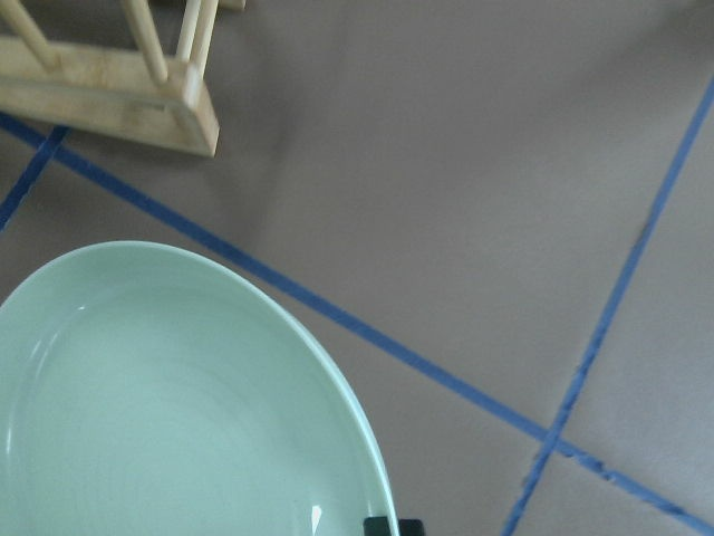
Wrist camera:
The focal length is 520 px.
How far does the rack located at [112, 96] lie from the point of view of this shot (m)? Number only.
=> 0.284
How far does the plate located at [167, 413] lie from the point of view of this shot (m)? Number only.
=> 0.197
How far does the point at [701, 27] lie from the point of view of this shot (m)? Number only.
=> 0.392
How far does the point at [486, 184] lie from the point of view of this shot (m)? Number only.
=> 0.359
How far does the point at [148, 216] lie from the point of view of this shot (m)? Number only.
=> 0.320
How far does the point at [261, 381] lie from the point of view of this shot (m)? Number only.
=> 0.187
